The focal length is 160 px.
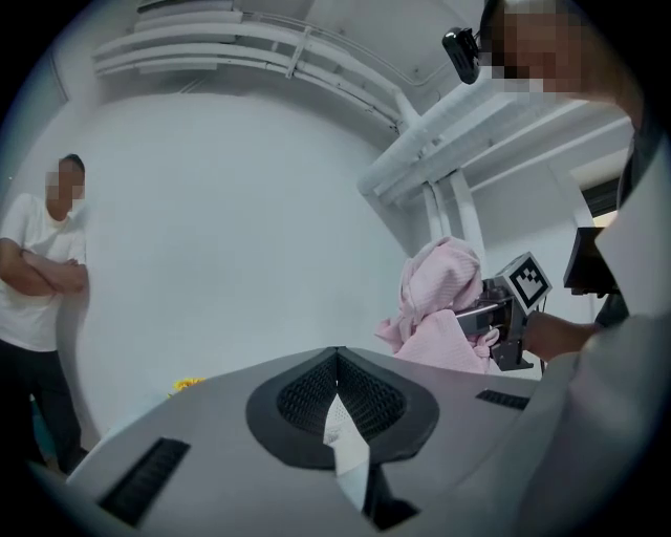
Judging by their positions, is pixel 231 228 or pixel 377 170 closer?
pixel 231 228

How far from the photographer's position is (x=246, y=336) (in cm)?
53.1

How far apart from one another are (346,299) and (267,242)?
1.483 feet

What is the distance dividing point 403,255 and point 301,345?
866mm

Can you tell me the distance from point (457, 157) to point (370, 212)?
59.9 cm

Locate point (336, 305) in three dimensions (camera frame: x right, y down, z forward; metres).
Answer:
(-0.004, 0.175, 0.738)

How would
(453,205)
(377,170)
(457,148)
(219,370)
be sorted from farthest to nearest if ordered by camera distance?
(377,170) → (453,205) → (457,148) → (219,370)

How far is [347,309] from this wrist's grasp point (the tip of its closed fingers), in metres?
0.673

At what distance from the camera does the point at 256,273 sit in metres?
0.596

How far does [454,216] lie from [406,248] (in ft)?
1.349

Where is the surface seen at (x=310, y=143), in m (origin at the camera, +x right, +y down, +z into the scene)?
(-0.172, -0.835, 0.881)

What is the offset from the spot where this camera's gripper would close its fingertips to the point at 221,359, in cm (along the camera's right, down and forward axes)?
(-43.6, 28.4, 35.6)

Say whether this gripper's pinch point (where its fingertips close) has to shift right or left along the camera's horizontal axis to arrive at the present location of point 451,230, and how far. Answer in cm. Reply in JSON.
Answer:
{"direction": "right", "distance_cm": 61.8}

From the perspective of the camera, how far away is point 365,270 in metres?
0.867

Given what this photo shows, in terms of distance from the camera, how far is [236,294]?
545 mm

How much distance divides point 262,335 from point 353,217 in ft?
2.527

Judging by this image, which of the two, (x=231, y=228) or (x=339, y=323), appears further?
(x=339, y=323)

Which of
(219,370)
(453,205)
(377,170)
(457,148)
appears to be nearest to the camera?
(219,370)

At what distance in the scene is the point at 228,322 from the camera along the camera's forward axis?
50.9 cm

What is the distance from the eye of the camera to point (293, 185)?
2.480 feet

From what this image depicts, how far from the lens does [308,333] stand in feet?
2.132

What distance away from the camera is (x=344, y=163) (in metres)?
0.981

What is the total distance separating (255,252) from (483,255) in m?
1.015

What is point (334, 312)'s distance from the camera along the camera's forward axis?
730 millimetres

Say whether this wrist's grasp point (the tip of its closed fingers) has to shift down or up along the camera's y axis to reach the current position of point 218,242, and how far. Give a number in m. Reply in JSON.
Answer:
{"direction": "up", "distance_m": 0.158}

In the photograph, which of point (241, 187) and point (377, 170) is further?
point (377, 170)

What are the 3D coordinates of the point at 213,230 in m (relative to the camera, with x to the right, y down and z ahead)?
(-0.502, -0.158, 0.540)
